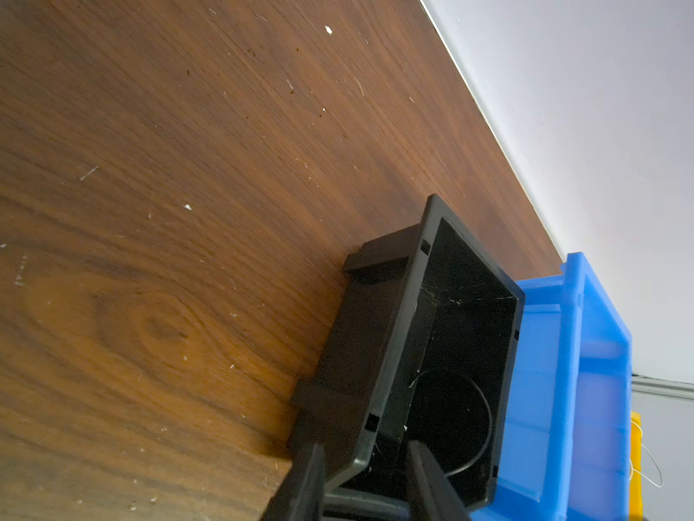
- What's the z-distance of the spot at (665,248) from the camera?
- I'd estimate 43.1 centimetres.
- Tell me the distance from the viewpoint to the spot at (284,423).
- Close to 18.3 centimetres.
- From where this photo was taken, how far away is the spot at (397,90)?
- It's about 29.6 centimetres away.
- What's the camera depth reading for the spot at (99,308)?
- The depth is 14.4 centimetres.
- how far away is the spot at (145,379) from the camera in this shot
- Estimated at 14.8 centimetres.
